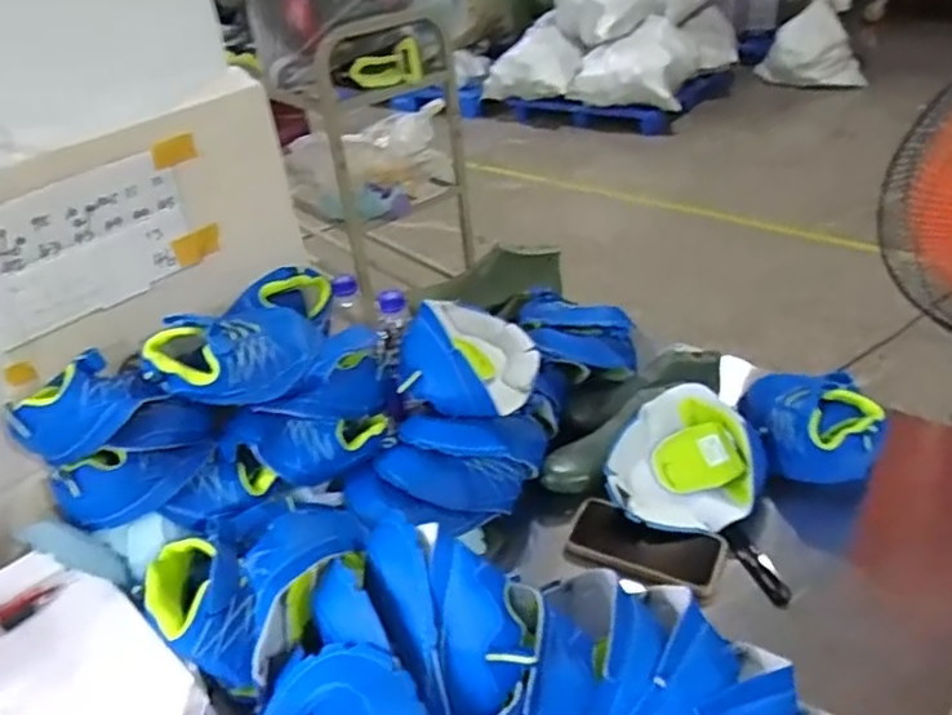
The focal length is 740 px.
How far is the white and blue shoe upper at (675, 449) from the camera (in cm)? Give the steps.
Endpoints: (606, 462), (765, 462)
Physical size ≈ 18.1 cm
Size in the image = 765 - 606 = 159 px
Distance from the camera = focal length × physical size / size in the image = 740 × 18.1 / 159 = 84.2 cm
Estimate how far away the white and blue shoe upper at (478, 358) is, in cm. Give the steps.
Endpoints: (398, 358), (541, 358)
Physical size ≈ 16.8 cm
Size in the image = 541 - 398 = 143 px
Distance from the camera = focal length × physical size / size in the image = 740 × 16.8 / 143 = 86.9 cm
